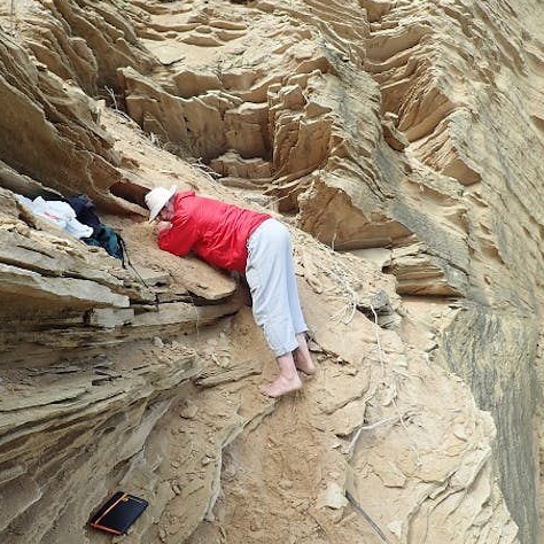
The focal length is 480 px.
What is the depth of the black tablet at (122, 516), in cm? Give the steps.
Edge pixels: (134, 495), (103, 532)
True size: about 20.6 cm
Apparent size = sqrt((134 - 103)^2 + (532 - 495)^2) = 48 px
Depth = focal length * true size / apparent size = 480 * 20.6 / 48 = 206.0 cm
